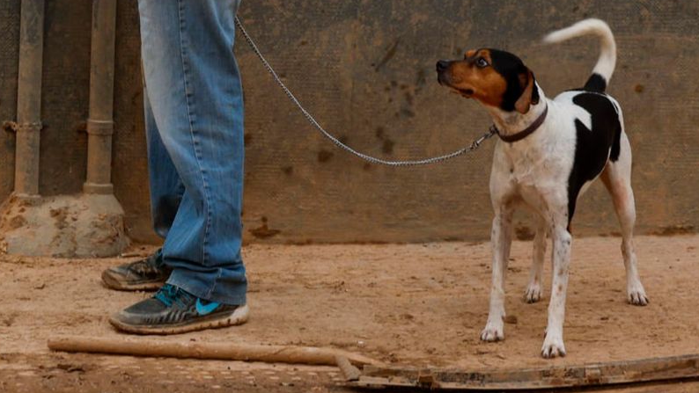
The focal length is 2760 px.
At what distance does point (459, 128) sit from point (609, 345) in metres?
2.86

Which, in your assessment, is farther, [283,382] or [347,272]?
[347,272]

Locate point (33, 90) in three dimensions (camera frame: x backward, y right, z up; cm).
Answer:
(-1138, -130, 44)

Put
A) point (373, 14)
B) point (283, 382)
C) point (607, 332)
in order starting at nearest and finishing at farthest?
point (283, 382) → point (607, 332) → point (373, 14)

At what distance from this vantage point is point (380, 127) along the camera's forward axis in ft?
39.2

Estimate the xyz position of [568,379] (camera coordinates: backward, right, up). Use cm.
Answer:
(-803, 64, -53)

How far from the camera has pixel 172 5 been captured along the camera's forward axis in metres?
9.08

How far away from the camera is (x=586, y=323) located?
32.5ft

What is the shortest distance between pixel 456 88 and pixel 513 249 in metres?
3.12

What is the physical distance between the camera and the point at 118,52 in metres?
11.6

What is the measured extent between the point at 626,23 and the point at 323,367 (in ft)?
13.1

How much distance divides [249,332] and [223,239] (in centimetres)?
33

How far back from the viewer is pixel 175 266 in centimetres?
942

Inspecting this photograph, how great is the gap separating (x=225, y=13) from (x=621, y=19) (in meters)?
3.21

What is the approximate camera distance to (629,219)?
10.7 metres

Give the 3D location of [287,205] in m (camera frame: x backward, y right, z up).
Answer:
(-11.98, -0.27, -0.04)

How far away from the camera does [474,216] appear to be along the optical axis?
39.9ft

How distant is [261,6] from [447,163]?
3.57 feet

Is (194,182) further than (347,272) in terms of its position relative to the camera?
No

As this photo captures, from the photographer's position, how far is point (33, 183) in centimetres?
1144

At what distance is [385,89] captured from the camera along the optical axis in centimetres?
1190

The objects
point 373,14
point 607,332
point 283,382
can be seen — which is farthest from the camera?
point 373,14

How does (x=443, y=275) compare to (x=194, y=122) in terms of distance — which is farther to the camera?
(x=443, y=275)
